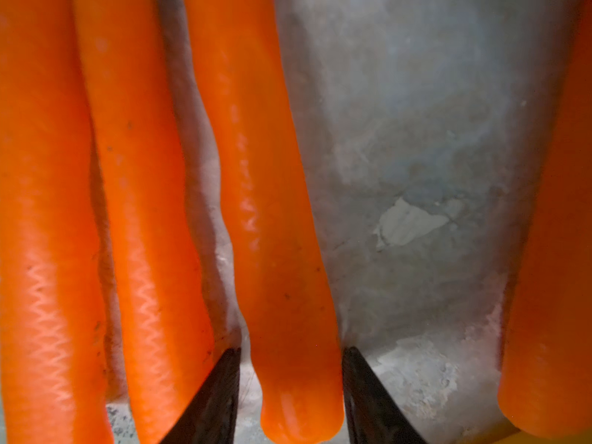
Q1. Work out how much the end effector should move sideways and vertically to point at the orange-handled sickle @ column 579, row 253. [inches]
A1. Right 3 in and up 2 in

Q2. Find the depth of the orange-handled sickle @ column 579, row 253. [inches]
A2. 3 in

